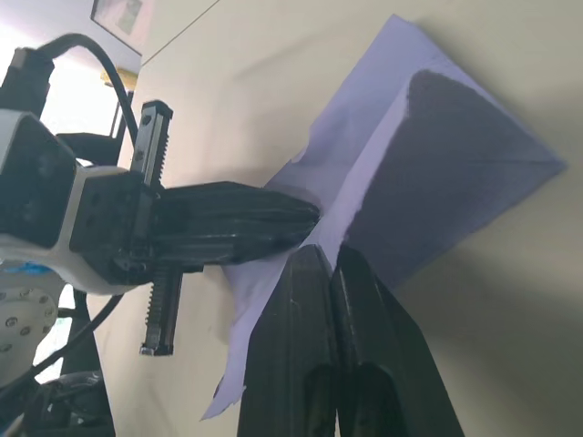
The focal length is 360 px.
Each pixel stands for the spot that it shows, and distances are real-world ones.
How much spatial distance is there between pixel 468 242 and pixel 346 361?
0.162 feet

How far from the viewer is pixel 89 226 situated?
14.1cm

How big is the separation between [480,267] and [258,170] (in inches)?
5.06

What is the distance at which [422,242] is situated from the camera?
9.4 cm

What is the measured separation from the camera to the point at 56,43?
14.1cm

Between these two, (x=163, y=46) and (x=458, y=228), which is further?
(x=163, y=46)

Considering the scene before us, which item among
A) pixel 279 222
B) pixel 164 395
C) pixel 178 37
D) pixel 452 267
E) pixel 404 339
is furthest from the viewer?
pixel 178 37

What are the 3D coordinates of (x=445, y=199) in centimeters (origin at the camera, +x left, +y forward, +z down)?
(-3.9, 8.9, -0.4)

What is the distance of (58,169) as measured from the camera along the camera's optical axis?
13.6cm

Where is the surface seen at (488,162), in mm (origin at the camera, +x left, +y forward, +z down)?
(-46, 83, -13)

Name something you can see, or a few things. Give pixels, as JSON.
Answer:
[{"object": "shallow tent", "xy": [455, 174]}]

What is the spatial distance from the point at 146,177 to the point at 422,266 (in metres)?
0.125

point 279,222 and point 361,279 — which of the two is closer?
point 361,279

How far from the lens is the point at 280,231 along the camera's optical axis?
5.21 inches

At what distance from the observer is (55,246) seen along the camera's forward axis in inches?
5.28

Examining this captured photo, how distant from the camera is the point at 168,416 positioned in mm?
211

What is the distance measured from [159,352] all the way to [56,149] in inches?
3.76

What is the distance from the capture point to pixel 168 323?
163 mm
